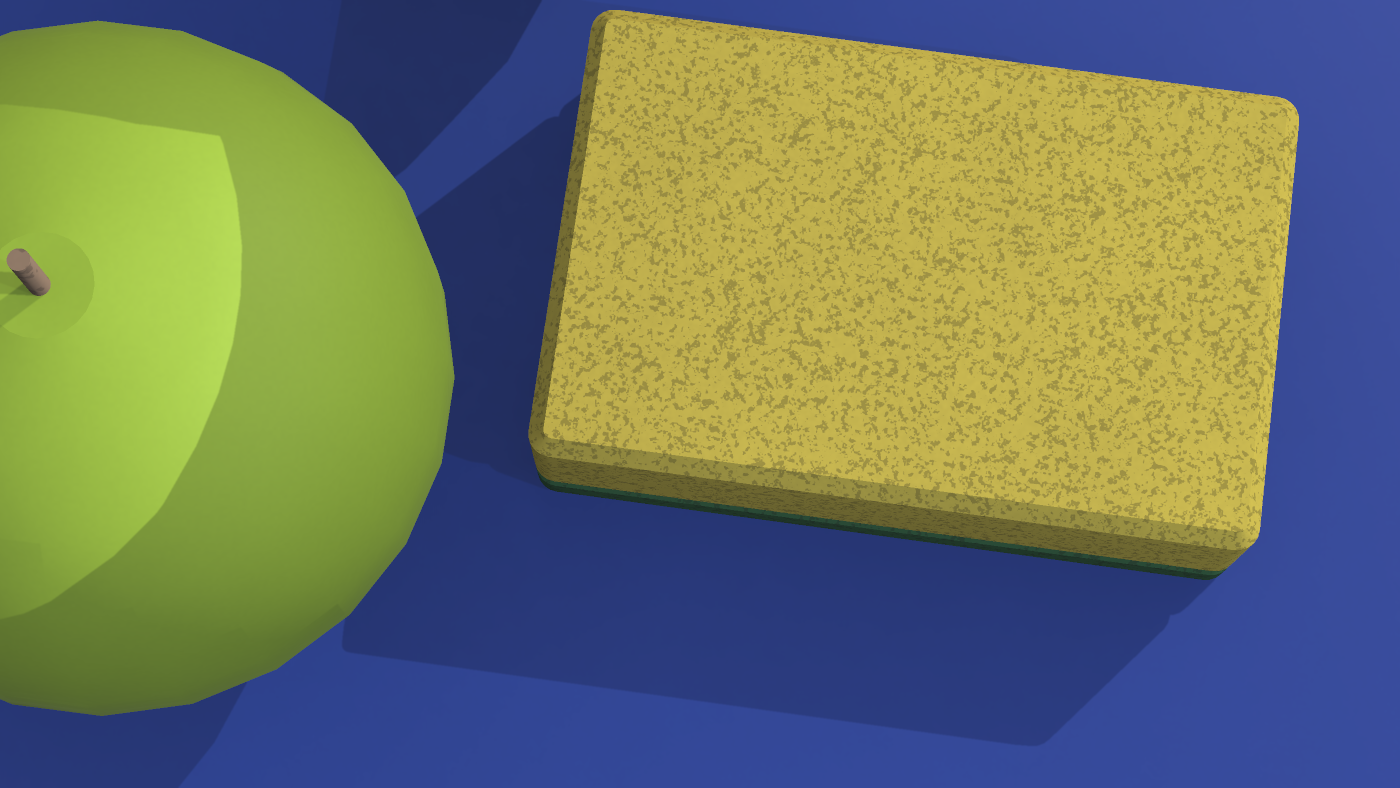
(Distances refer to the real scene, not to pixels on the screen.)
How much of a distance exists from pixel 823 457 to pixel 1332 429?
7.5 centimetres

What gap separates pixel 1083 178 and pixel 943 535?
5.1 cm

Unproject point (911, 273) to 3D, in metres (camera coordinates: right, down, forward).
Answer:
(0.027, -0.015, 0.372)

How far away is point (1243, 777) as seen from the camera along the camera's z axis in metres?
0.384

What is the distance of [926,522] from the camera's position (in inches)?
14.82

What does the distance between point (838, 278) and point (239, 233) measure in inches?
3.31

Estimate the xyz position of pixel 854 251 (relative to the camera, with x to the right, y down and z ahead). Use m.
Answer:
(0.020, -0.018, 0.373)

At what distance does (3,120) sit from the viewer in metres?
0.327

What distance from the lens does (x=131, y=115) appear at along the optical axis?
32.8 centimetres

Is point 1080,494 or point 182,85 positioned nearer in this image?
point 182,85

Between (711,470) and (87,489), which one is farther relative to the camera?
(711,470)

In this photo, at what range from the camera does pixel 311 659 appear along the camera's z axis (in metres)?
0.387

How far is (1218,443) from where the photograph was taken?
1.206 feet

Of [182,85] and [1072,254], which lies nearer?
[182,85]

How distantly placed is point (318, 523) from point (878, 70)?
3.91 inches

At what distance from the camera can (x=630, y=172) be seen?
0.375 metres

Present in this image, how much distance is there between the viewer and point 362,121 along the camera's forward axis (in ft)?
1.325

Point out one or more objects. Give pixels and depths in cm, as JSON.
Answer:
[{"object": "sponge", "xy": [917, 295], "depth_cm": 37.2}]
